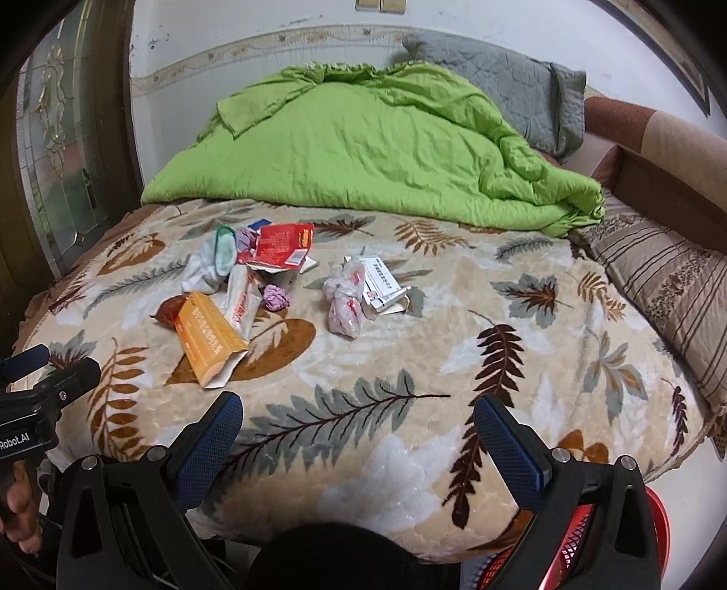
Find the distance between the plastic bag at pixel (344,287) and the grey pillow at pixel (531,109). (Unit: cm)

92 centimetres

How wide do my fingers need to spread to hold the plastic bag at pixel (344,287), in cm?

4 centimetres

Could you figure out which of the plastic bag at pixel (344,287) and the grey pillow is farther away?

the grey pillow

